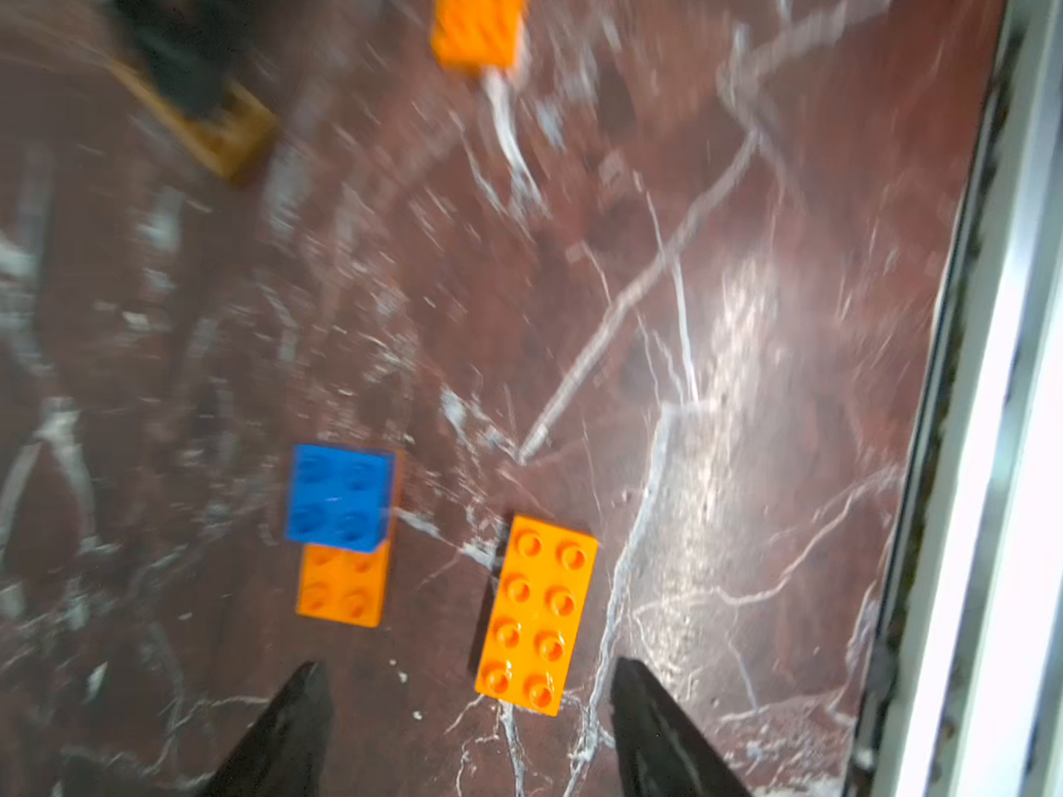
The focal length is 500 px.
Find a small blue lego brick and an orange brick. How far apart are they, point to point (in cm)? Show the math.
Small blue lego brick: pixel (339, 503), depth ≈ 17.4 cm
Orange brick: pixel (547, 569), depth ≈ 18.7 cm
Difference in the image plane ≈ 7.9 cm
Depth difference = 18.7 − 17.4 = 1.3 cm
Straight-line distance = √(difference in the image plane² + depth difference²) = √(7.9² + 1.3²) = 8.0 cm
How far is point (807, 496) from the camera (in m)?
0.189
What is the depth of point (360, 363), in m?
0.203
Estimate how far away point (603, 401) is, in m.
0.196
